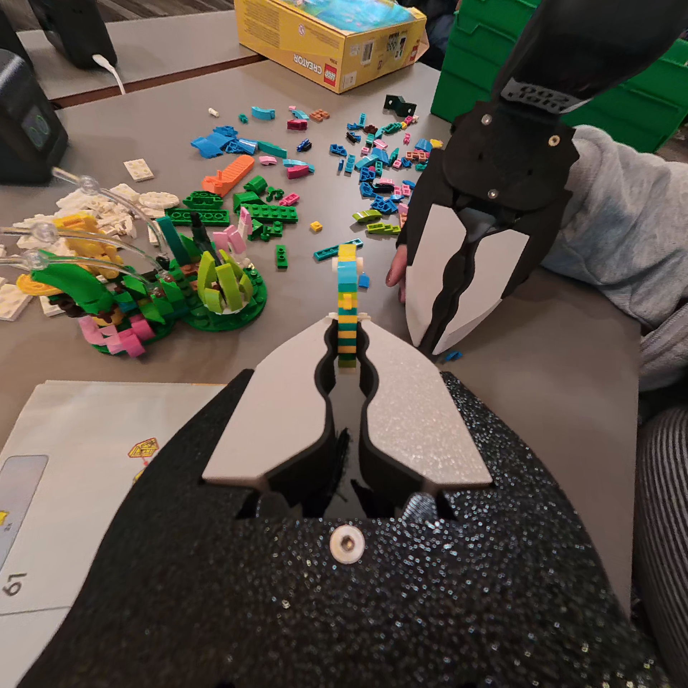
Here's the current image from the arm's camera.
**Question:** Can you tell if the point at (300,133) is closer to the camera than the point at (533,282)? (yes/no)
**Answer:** no

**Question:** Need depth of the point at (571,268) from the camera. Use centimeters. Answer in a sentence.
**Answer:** The depth is 27.0 cm.

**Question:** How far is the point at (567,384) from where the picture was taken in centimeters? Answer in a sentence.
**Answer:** It's about 22.4 cm away.

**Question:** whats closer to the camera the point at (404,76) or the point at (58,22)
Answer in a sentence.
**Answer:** The point at (58,22) is the nearer one.

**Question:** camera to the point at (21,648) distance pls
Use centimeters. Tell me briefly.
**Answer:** Depth: 10.9 cm.

